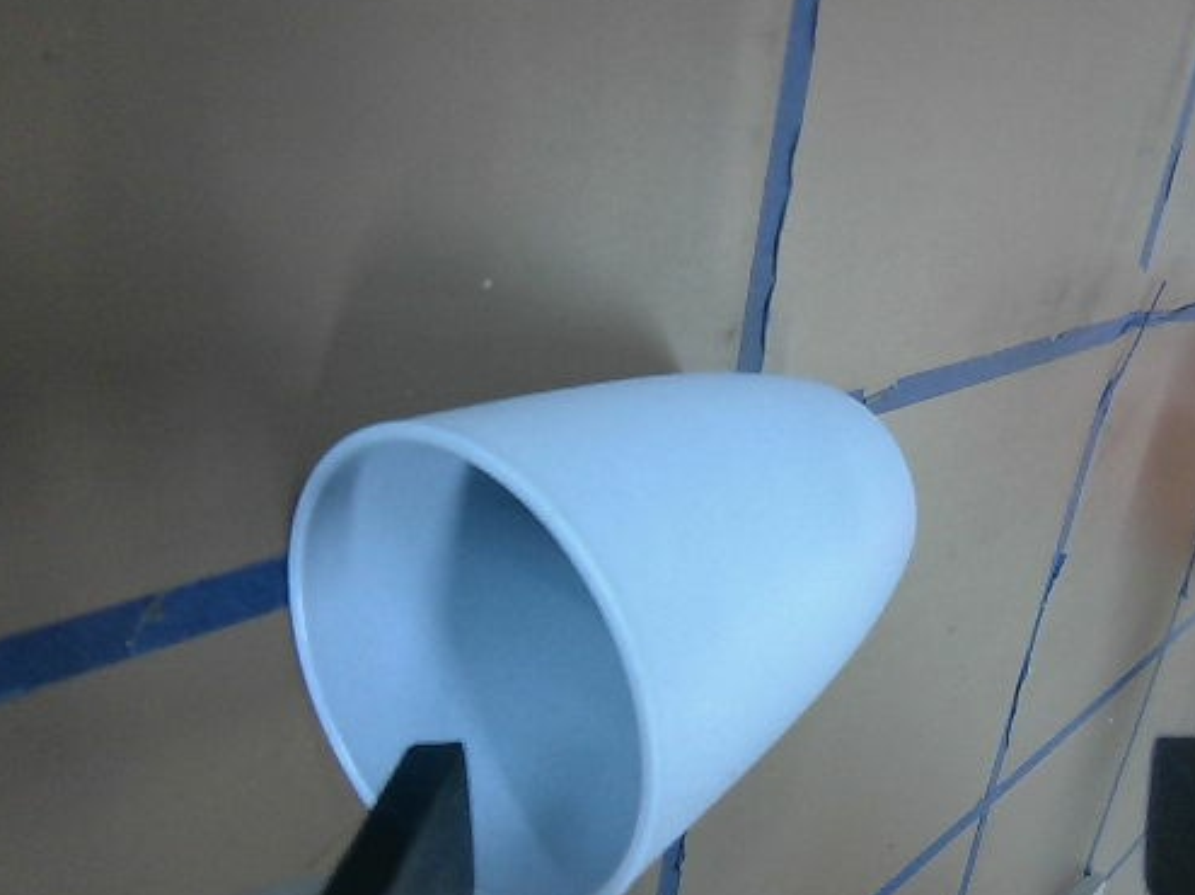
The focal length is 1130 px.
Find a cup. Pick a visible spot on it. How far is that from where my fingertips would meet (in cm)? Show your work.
Where the fingertips would meet: pixel (807, 757), depth ≈ 15.9 cm
Cup: pixel (601, 584), depth ≈ 14.8 cm
Forward = object depth - fingertip depth = 14.8 - 15.9 = -1.1 cm
Right of the fingertips ≈ -2.8 cm
Down from the fingertips ≈ -2.5 cm
Straight-line distance = sqrt(forward^2 + right^2 + down^2) = sqrt((-1.1)^2 + (-2.8)^2 + (-2.5)^2) = 3.9 cm
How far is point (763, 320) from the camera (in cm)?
26.6
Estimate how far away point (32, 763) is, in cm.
16.8
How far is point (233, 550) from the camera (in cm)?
18.1
